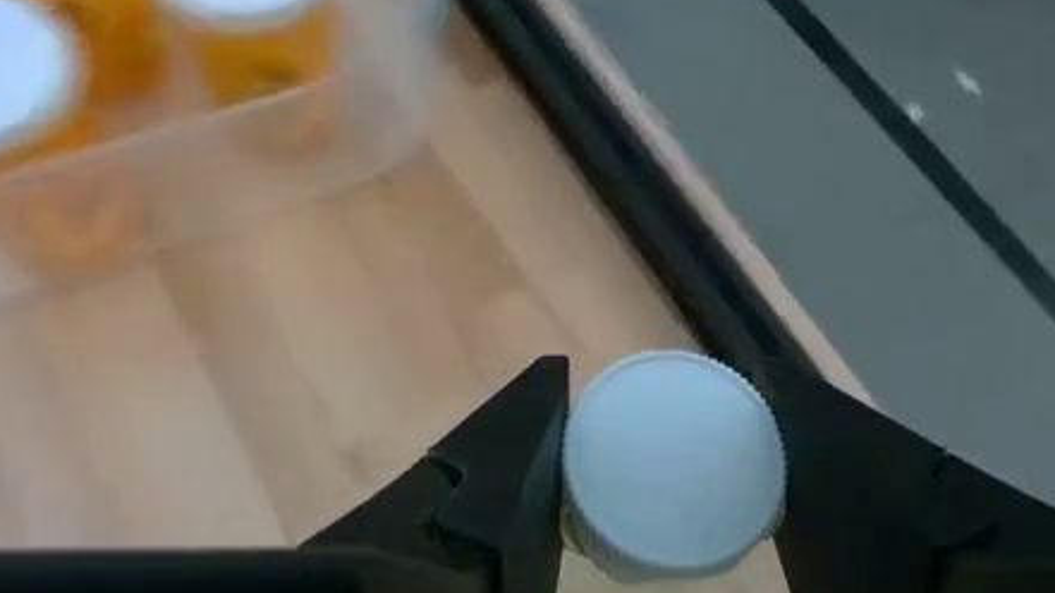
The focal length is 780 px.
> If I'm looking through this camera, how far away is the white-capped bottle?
I'd estimate 0.087 meters.
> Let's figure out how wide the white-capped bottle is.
I'd say 0.025 meters.
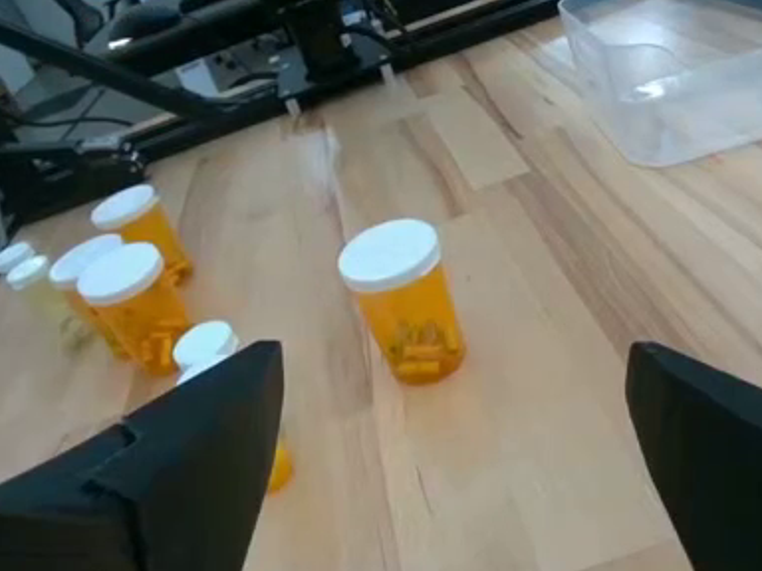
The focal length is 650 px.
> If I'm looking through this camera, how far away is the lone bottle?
I'd estimate 0.274 meters.
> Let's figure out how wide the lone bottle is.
I'd say 0.039 meters.
